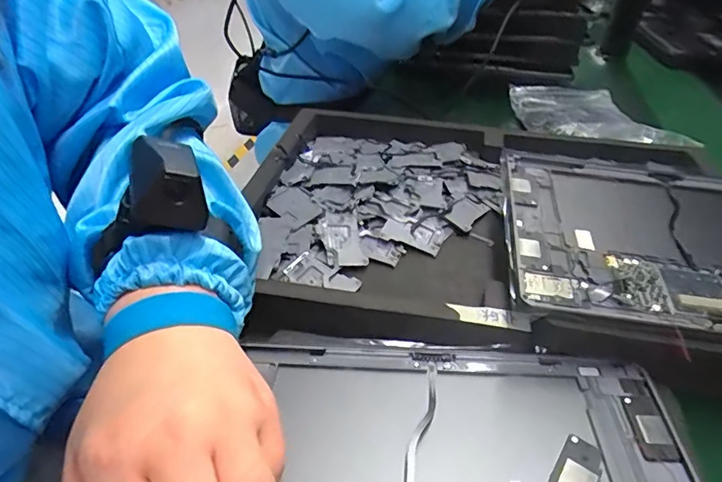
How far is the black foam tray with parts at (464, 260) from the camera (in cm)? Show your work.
Endpoints: (277, 143), (701, 170)
Physical size ≈ 36.4 cm
Apparent size = √((701 - 277)² + (170 - 143)²) = 425 px
Focal length ≈ 490 px
Distance = focal length × physical size / apparent size = 490 × 36.4 / 425 = 42.0 cm
